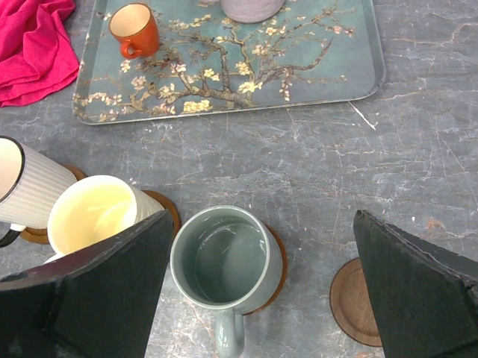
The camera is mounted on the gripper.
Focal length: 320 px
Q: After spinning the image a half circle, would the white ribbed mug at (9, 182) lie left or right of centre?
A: Right.
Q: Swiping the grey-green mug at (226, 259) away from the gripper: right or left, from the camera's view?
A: Left.
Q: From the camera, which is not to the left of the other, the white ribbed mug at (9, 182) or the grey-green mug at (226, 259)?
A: The grey-green mug.
